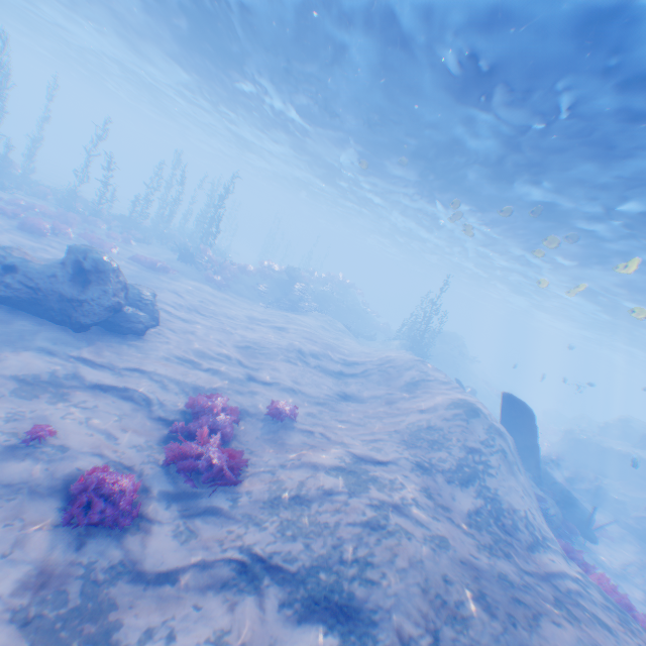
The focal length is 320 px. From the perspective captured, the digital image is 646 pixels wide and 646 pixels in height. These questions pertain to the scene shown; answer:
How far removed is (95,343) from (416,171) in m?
19.0

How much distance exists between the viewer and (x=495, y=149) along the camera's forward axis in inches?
535

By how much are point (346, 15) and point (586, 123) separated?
829cm

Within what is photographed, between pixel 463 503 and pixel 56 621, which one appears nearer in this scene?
pixel 56 621

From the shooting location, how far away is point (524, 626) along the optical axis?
5.02 metres

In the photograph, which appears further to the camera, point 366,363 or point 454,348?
point 454,348

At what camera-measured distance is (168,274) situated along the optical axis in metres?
20.8

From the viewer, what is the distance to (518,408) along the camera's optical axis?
1427cm

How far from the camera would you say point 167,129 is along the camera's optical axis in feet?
182

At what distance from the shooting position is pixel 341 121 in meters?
18.3

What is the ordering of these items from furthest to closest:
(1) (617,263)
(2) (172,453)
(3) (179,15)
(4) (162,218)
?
(4) (162,218) > (1) (617,263) > (3) (179,15) > (2) (172,453)

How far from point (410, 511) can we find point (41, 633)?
6.18 m

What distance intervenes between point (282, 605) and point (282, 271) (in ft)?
94.3

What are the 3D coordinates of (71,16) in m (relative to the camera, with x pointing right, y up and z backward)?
(-18.53, 22.54, -23.77)

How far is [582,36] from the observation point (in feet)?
24.7

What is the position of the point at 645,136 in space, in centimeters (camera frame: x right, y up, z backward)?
(929, 536, -930)

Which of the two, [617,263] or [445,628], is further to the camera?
[617,263]

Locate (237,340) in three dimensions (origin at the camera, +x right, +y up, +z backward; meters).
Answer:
(-4.03, -0.83, -15.27)

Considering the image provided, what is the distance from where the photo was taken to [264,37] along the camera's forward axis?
14000 millimetres

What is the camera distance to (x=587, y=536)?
1449 centimetres

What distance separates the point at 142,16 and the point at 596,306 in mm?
39686

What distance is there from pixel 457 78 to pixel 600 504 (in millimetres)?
26058

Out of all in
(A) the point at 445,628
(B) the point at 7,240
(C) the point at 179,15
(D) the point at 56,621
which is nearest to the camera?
(D) the point at 56,621
